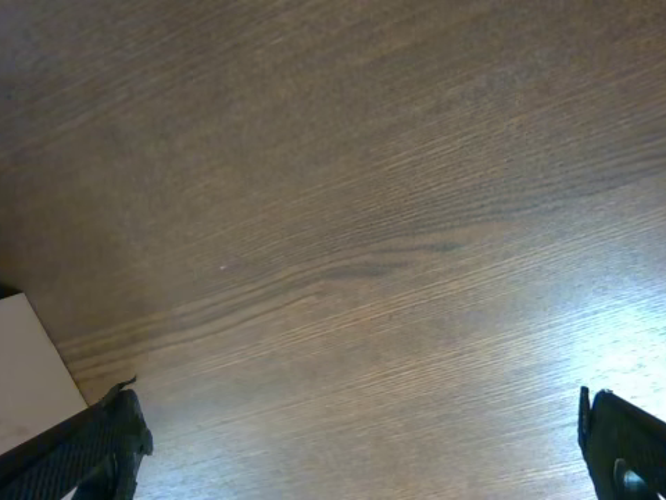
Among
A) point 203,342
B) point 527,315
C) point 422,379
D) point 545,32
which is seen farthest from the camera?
point 203,342

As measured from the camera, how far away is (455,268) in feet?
0.998

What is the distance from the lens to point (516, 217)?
0.290 metres

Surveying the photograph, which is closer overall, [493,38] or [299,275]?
[493,38]

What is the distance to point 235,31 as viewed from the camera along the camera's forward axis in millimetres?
302

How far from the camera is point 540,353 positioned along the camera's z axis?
30.4 cm

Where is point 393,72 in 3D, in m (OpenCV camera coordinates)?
(0.039, -0.114, 0.288)

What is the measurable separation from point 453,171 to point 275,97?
129 millimetres

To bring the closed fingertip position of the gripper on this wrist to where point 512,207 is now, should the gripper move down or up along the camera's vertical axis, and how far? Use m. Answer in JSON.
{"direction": "up", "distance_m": 0.062}

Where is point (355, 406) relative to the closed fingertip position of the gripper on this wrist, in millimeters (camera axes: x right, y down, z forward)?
(11, 83, 244)

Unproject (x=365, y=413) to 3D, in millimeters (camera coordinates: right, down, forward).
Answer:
(25, 123, 338)

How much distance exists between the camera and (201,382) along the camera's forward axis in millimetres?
359

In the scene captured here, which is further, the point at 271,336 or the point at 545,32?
the point at 271,336

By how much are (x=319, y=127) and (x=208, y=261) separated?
0.418 feet

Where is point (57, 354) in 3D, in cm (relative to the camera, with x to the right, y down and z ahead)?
(-22.1, 8.5, 37.9)

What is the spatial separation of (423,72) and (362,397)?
23.3 cm

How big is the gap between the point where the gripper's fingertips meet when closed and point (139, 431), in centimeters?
4.7

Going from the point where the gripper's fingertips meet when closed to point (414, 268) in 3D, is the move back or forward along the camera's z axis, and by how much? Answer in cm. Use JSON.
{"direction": "forward", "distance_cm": 21.5}

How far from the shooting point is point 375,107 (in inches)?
11.57

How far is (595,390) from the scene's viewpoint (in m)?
0.302

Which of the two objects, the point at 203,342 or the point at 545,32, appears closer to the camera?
the point at 545,32

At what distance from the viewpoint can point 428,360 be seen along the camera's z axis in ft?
1.052

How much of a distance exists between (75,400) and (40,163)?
7.41 inches

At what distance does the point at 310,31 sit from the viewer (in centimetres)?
29.3

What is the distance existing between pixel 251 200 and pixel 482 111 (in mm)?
167

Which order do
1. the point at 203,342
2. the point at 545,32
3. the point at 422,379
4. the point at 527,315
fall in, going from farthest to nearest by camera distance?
1. the point at 203,342
2. the point at 422,379
3. the point at 527,315
4. the point at 545,32
